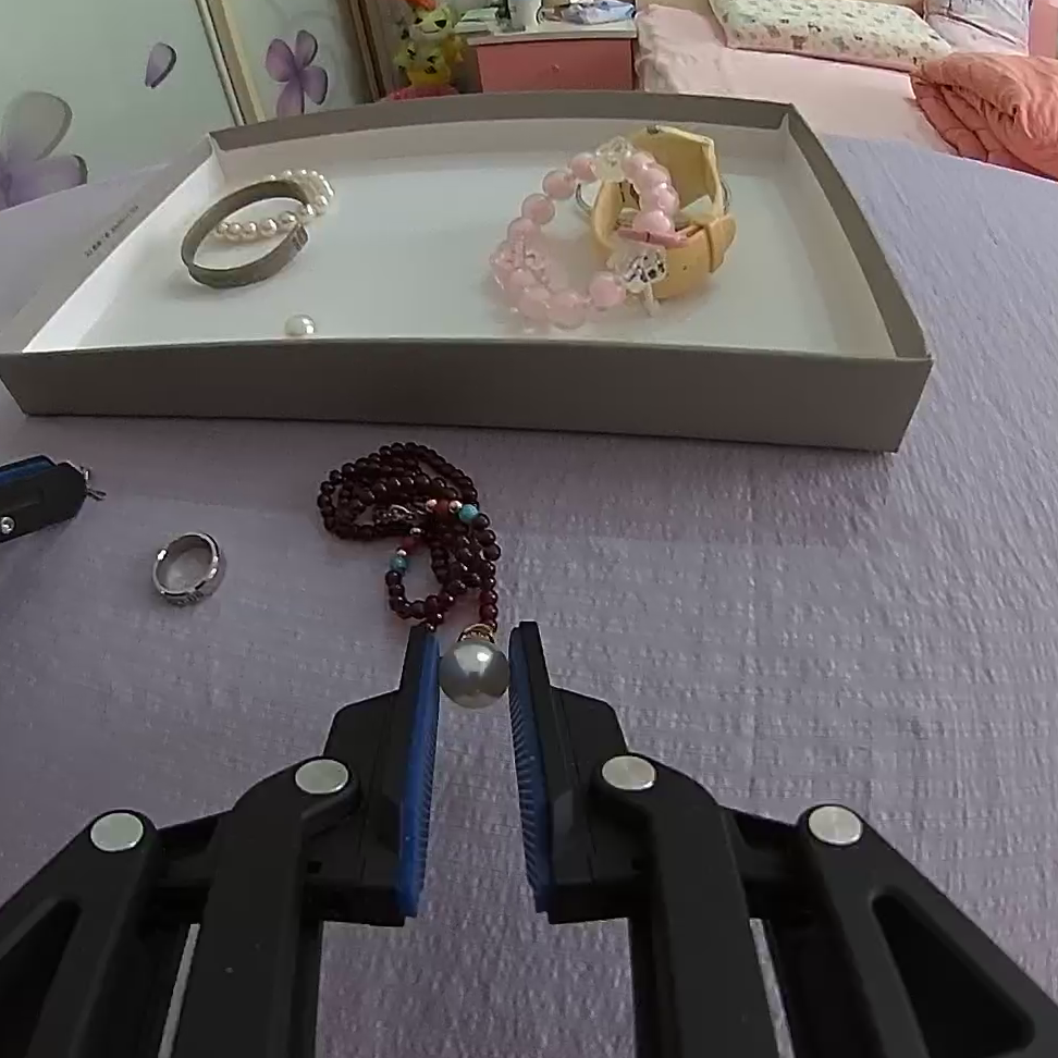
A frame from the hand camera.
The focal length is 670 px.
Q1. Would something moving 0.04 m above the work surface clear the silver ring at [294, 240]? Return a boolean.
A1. true

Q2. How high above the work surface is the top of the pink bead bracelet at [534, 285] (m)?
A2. 0.04

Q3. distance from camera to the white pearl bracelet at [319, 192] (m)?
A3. 0.31

